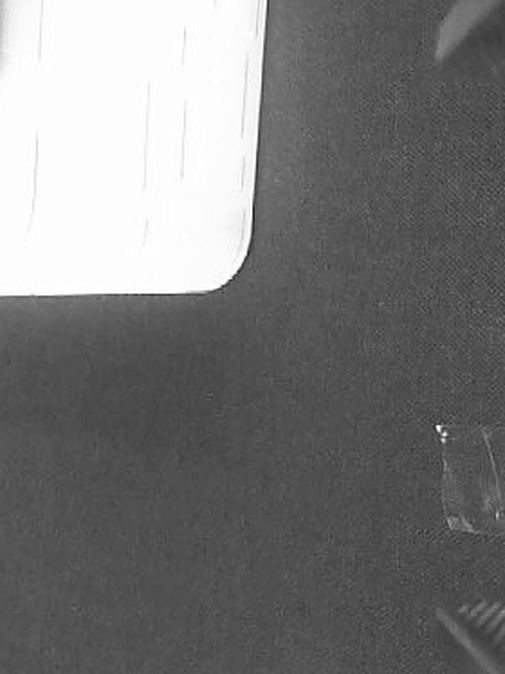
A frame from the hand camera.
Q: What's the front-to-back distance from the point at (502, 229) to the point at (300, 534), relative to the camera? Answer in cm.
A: Approx. 5.9 cm
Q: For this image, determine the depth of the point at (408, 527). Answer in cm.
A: Approx. 38.4 cm
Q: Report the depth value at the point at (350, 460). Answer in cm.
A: Approx. 40.3 cm
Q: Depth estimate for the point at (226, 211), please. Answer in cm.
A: Approx. 42.1 cm
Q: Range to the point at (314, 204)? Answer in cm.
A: Approx. 41.9 cm
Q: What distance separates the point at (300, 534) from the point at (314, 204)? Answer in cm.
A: Approx. 15.4 cm
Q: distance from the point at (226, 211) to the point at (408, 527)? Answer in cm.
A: Approx. 16.5 cm
